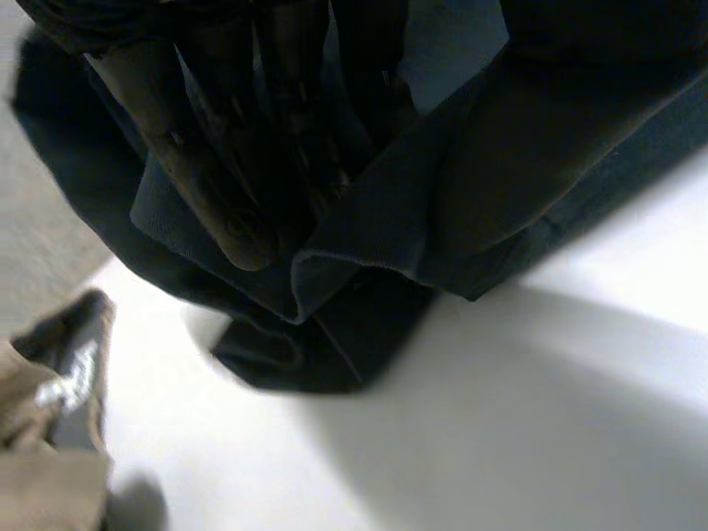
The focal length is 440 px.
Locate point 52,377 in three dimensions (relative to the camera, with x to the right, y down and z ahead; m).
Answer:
(-0.211, 0.076, 0.300)

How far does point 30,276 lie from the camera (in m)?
0.516

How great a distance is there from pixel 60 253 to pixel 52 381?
11.38 inches

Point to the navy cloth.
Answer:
[365, 321]

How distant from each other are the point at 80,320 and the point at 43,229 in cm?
23.8

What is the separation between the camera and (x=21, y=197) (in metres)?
0.494

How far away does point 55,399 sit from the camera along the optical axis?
0.936ft

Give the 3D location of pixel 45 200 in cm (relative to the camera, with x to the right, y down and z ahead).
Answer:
(-36.4, -8.1, 50.6)

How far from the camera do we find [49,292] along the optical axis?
1.738 feet

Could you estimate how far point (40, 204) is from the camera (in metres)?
0.505

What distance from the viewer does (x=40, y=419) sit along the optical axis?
0.896 feet

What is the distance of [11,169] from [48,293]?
0.150 metres

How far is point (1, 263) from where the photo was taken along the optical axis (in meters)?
0.498

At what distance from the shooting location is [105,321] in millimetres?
341
